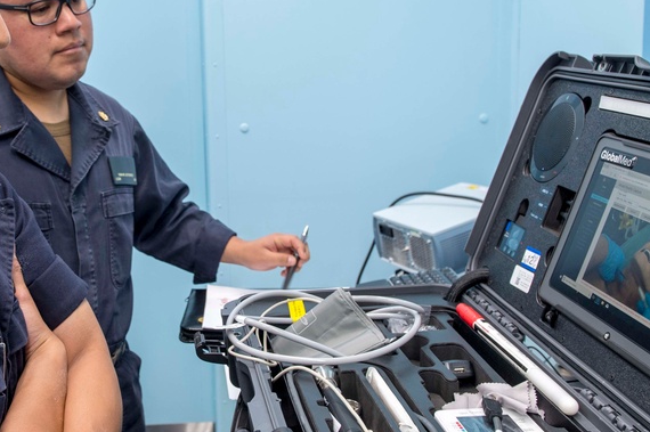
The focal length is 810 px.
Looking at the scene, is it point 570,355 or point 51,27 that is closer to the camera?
point 570,355

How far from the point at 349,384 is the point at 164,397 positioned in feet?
6.19

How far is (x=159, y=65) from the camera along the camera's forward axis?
102 inches

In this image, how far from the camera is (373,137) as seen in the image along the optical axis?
243cm

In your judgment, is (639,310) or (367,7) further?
(367,7)

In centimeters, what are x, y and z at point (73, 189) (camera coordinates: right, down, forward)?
(-53, -6, 166)

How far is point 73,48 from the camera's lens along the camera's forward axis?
5.36ft

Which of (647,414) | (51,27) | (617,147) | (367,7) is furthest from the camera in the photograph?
(367,7)

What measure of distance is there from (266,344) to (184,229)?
777 millimetres

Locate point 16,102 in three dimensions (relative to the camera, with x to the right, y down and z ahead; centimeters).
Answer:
(-65, -24, 164)

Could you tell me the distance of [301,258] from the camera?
5.81ft

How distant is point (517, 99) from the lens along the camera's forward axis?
2379 mm

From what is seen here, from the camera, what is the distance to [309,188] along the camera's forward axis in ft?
8.05

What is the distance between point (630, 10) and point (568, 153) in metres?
0.69

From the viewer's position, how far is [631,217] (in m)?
1.08

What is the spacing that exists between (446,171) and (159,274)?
1.01 meters

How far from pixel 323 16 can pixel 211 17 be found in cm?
32

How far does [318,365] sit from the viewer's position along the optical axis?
1096 mm

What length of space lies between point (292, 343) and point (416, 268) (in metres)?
0.81

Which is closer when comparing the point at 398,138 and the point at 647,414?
the point at 647,414

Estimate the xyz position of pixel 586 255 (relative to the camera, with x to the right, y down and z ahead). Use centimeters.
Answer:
(35, 5, 115)

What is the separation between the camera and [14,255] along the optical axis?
1153 millimetres

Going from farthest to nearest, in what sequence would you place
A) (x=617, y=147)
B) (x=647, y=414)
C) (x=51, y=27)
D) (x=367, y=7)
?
(x=367, y=7)
(x=51, y=27)
(x=617, y=147)
(x=647, y=414)
